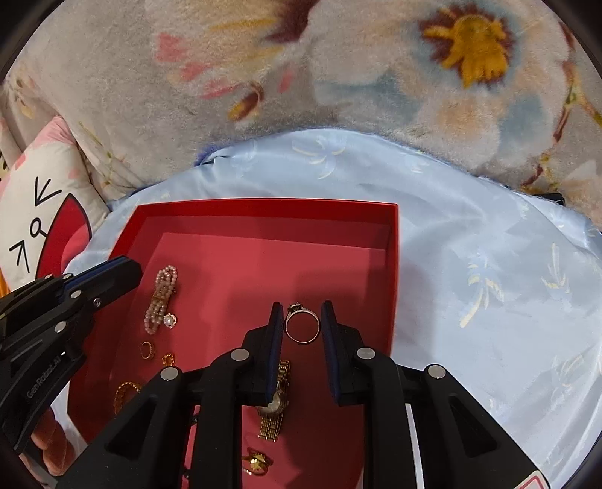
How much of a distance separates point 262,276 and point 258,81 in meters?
0.163

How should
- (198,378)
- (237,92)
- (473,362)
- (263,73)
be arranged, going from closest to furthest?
(198,378) < (473,362) < (263,73) < (237,92)

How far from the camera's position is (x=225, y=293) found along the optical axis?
6.88 inches

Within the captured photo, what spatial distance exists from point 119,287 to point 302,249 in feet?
0.432

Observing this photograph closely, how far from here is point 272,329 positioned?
3.82 inches

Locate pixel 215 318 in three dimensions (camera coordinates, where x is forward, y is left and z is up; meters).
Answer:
(0.166, 0.067, -0.051)

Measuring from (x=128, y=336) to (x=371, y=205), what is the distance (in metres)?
0.246

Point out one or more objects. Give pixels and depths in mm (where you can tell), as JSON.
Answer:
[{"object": "fluffy floral blanket", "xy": [339, 68], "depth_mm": 131}, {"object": "stone", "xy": [302, 326], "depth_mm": 150}, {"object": "red box", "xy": [263, 207], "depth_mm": 156}, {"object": "gold watch", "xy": [275, 406]}, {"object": "pearl bracelet", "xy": [162, 297]}, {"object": "gold earring", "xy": [258, 463]}]

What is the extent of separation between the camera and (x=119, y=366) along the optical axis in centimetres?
15.8

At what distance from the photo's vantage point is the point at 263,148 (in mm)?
206

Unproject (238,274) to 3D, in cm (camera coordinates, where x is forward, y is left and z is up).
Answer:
(18.1, 5.1, -1.7)

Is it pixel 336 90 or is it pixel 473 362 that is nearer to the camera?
pixel 473 362

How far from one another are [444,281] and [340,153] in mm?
127

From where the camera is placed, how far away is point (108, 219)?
30.8 cm

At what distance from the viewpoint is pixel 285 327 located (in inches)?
5.93

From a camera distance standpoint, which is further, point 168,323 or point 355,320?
point 168,323

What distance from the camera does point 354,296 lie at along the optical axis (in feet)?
0.498

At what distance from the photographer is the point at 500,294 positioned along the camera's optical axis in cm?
11.6
